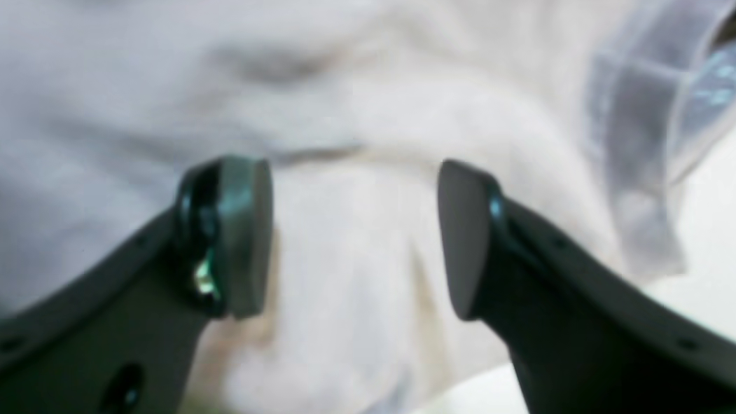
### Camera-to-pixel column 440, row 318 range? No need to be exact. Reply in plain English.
The camera is 17 cm from pixel column 440, row 318.

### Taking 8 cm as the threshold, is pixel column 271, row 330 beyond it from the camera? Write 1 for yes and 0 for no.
1

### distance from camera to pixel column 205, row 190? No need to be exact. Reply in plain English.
Around 8 cm.

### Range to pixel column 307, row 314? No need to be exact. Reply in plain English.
I'd estimate 16 cm.

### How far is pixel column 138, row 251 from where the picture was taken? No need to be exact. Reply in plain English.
7 cm from the camera.

